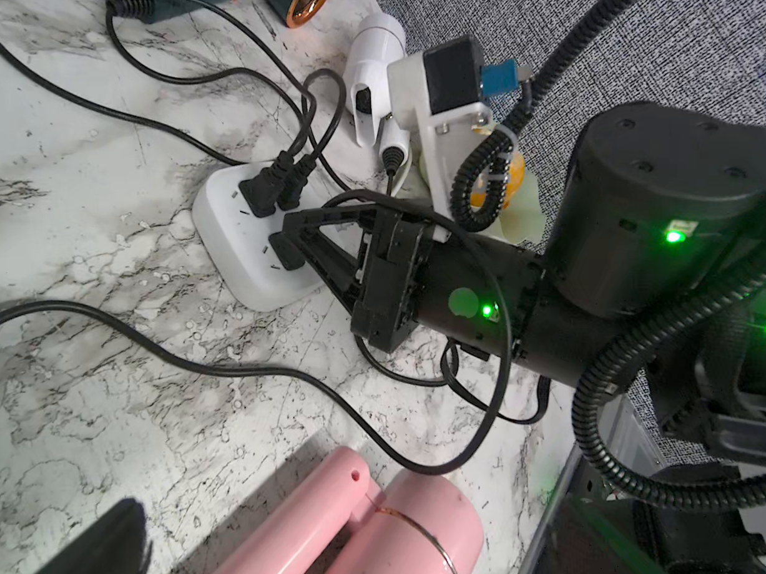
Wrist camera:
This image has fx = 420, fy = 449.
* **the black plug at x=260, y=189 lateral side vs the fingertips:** Left
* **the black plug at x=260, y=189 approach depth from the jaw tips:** 20 cm
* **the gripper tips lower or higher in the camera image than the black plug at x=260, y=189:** Lower
